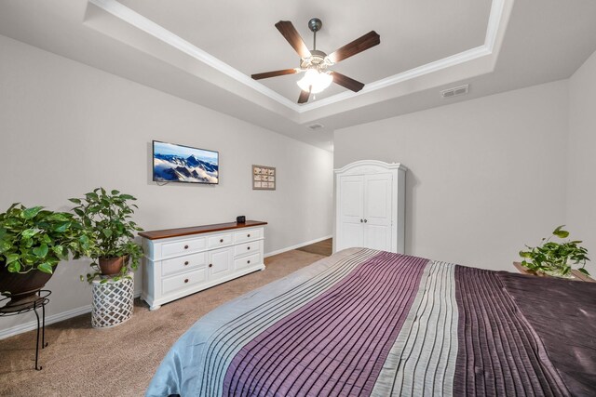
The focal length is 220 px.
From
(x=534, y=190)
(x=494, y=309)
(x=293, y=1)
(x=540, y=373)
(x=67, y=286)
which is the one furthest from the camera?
(x=534, y=190)

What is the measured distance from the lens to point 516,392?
588 millimetres

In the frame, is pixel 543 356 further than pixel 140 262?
No

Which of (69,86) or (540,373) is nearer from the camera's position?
(540,373)

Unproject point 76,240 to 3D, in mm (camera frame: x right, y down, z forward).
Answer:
(-1641, 311, 1646)

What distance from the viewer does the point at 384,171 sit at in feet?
10.5

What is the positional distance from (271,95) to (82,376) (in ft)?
11.7

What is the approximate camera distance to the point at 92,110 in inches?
92.5

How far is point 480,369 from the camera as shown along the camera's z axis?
671 mm

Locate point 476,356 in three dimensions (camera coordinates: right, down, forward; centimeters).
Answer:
(59, 52, 73)

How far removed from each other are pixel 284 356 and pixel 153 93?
130 inches

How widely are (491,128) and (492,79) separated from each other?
0.68 metres

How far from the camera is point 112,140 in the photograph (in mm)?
2477

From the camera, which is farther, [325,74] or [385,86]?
[385,86]

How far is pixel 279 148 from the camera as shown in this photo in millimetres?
4652

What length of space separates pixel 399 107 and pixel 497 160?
56.9 inches

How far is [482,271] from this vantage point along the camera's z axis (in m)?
1.60

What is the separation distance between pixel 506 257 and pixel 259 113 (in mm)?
3962

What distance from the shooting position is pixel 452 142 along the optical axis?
320cm

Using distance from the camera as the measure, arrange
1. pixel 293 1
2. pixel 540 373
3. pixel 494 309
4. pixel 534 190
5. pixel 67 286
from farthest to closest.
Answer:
pixel 534 190 → pixel 67 286 → pixel 293 1 → pixel 494 309 → pixel 540 373

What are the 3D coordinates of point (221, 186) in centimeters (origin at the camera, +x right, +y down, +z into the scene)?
(-124, -20, 358)

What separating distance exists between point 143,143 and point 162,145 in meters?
0.19

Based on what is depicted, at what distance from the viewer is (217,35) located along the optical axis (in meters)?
2.26
